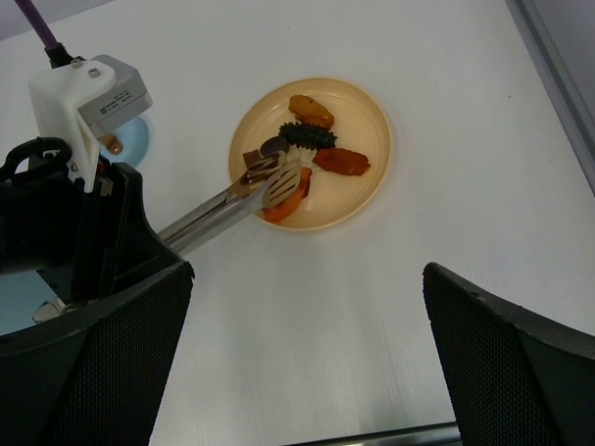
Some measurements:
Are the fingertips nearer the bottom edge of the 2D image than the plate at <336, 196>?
yes

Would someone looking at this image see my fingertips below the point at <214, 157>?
yes

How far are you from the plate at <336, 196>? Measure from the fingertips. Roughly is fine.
31 centimetres

